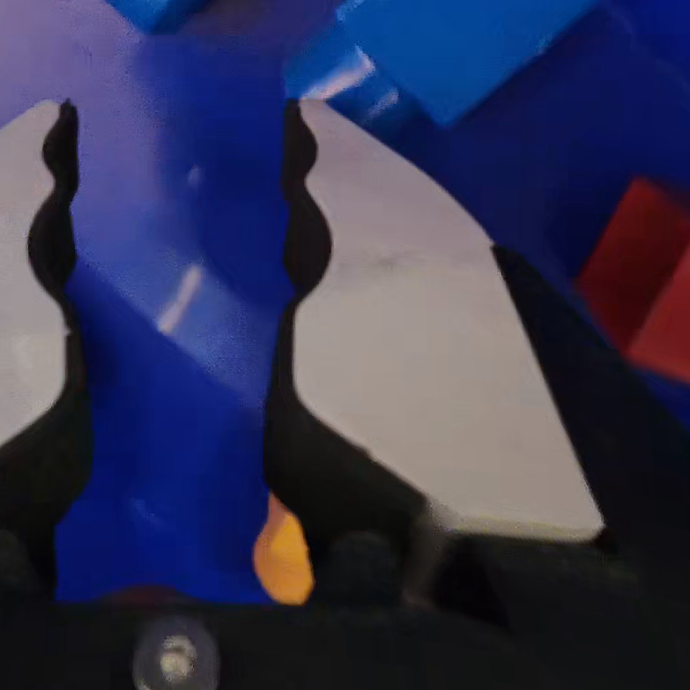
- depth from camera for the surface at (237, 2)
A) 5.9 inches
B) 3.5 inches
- A) 5.9 inches
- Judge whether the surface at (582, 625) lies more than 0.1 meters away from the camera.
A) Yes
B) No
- B) No
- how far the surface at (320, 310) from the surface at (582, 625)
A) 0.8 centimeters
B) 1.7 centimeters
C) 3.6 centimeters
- C) 3.6 centimeters
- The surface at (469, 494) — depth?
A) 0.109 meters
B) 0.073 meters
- B) 0.073 meters
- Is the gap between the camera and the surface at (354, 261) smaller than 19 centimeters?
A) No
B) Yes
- B) Yes
